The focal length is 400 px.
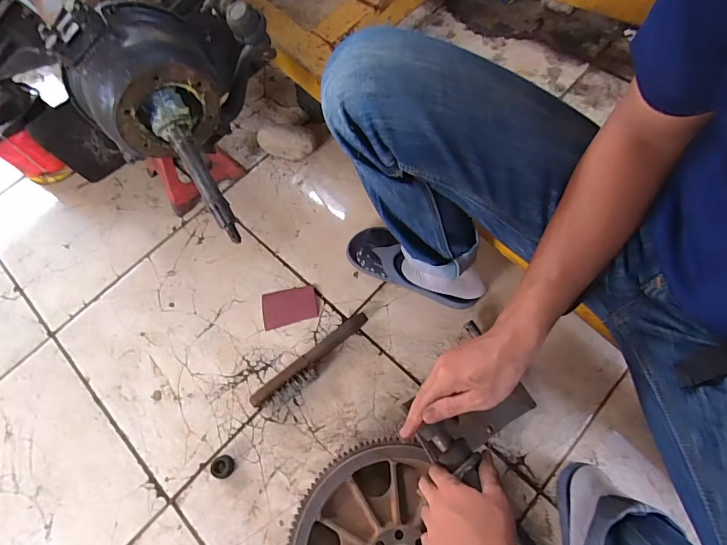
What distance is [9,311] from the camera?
0.794m

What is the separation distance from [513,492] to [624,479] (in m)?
0.163

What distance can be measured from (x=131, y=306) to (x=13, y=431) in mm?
277

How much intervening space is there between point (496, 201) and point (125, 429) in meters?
0.700

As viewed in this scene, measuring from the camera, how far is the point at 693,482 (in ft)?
1.063

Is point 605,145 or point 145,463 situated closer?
point 605,145

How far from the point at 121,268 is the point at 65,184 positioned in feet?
0.878

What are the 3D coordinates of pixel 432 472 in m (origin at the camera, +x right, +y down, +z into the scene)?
(0.072, 0.210, 0.423)

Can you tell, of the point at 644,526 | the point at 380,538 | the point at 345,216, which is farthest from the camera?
the point at 345,216

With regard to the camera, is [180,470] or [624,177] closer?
[624,177]

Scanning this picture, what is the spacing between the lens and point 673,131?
1.112 ft

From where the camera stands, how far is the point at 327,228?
82.6 centimetres

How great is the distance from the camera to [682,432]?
1.134ft

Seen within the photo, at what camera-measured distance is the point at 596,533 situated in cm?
43.9

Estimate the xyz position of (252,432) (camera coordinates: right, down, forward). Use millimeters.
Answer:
(-185, 268, 673)

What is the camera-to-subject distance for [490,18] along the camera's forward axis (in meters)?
0.981

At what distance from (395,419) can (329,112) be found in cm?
48.2

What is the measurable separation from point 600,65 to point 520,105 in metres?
0.711

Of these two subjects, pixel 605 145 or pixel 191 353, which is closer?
pixel 605 145

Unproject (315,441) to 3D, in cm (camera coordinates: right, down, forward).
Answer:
(-7.9, 27.6, 66.0)

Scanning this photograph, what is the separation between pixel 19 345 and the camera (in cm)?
76.5

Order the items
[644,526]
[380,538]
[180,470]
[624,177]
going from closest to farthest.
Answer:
[624,177], [644,526], [380,538], [180,470]

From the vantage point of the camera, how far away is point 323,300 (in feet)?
2.474
